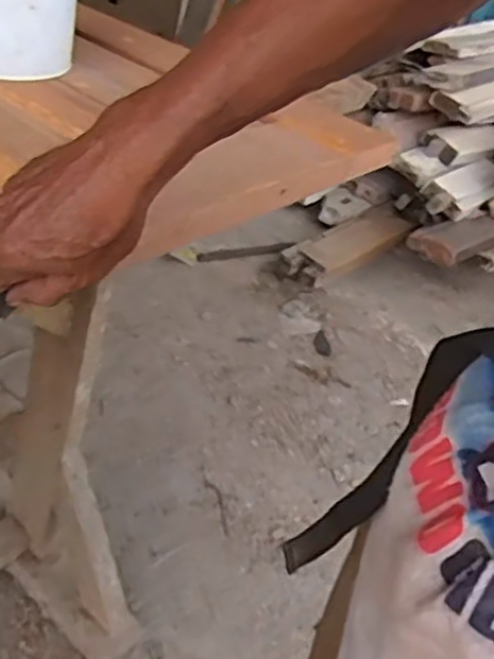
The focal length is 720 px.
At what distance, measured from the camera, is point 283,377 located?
184.9 centimetres

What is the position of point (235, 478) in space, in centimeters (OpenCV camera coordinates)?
(-2.8, 29.7, 154.2)

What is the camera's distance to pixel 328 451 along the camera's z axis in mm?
1632

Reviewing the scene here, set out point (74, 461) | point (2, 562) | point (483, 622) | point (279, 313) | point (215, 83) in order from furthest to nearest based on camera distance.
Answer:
point (279, 313) > point (2, 562) > point (74, 461) > point (215, 83) > point (483, 622)

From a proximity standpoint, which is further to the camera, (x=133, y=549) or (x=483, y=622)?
(x=133, y=549)

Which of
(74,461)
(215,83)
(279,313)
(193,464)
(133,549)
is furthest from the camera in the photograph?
(279,313)

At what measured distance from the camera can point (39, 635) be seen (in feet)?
3.944

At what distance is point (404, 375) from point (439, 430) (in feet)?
4.947

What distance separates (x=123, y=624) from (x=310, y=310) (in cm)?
105.4

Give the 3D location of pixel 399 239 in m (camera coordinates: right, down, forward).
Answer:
(0.469, -0.285, 2.288)

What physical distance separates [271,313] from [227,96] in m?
1.646

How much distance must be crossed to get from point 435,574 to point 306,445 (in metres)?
1.299

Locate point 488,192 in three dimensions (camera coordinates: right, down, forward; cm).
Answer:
(72.4, -42.0, 224.2)

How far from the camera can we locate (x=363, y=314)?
203.6 cm

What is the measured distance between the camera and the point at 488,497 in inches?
13.31

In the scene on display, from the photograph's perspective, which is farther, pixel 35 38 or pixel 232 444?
pixel 232 444

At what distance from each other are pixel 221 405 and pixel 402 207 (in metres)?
1.036

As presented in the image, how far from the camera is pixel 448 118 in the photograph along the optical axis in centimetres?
223.8

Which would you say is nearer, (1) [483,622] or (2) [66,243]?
(1) [483,622]

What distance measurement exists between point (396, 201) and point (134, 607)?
1.548 meters

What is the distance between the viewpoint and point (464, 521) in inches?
13.50

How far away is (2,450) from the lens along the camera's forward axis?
1203 mm

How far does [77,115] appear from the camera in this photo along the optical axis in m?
0.749
